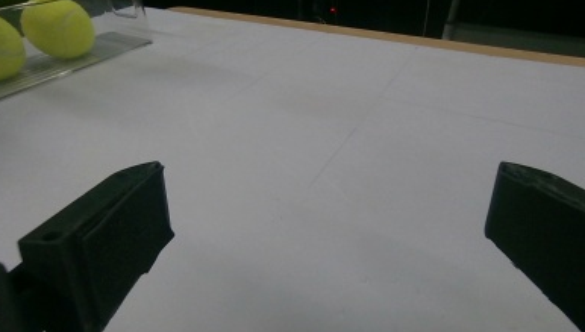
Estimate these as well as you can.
Going straight from the tray @ (x=61, y=59) to the surface at (x=370, y=176) covers 0.357 m.
Ranking the tray @ (x=61, y=59) and the surface at (x=567, y=128) by depth, the farther comes out as the tray @ (x=61, y=59).
In the real scene, the surface at (x=311, y=225) and the surface at (x=567, y=128) are separated by 0.219 m, point to point.
From the viewpoint of this photo, the surface at (x=412, y=328) is 0.133 m away.
In camera coordinates, the surface at (x=311, y=225) has a depth of 0.178 m.
